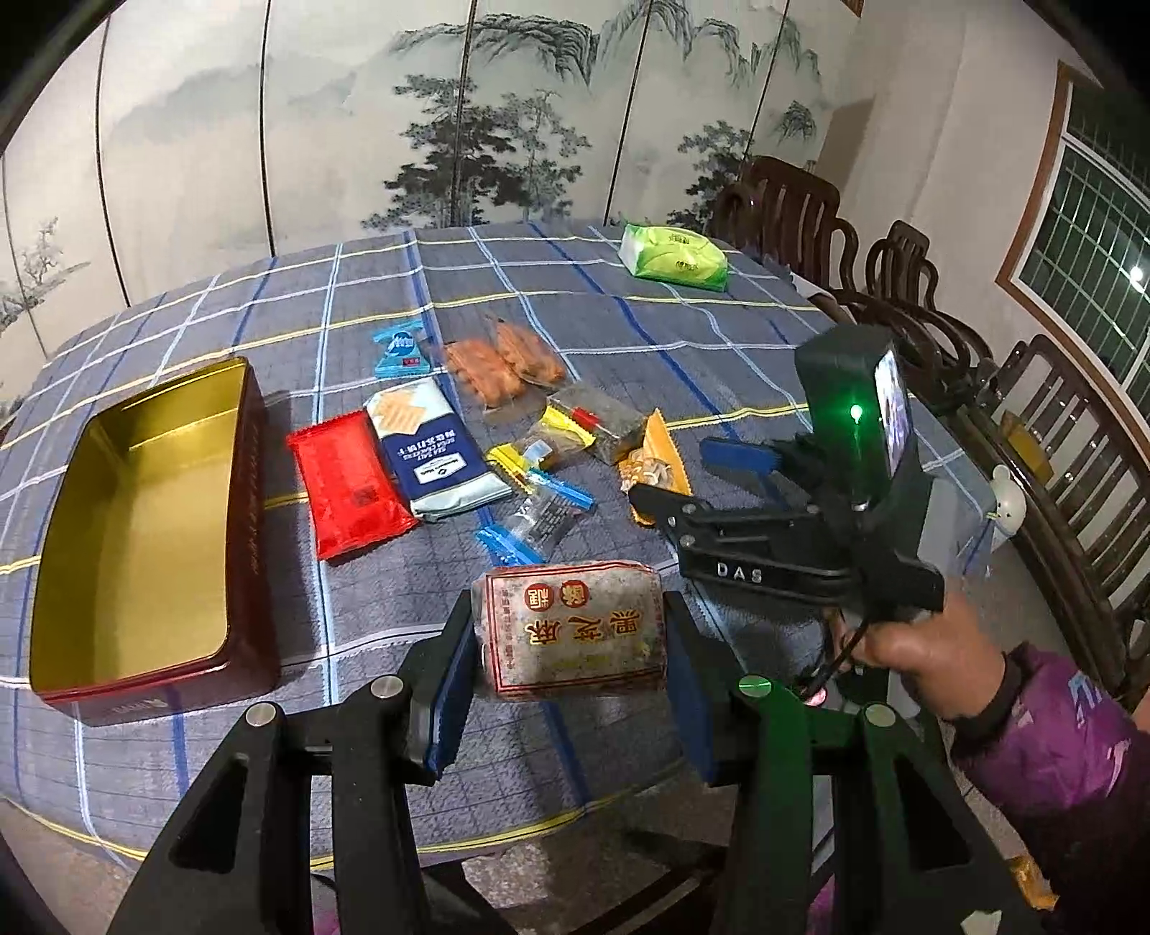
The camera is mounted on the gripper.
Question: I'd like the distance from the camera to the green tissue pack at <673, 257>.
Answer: Approximately 508 mm.

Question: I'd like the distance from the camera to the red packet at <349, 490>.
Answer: Approximately 238 mm.

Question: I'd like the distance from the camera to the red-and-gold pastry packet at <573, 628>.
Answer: Approximately 99 mm.

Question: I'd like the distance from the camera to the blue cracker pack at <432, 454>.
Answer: Approximately 262 mm.

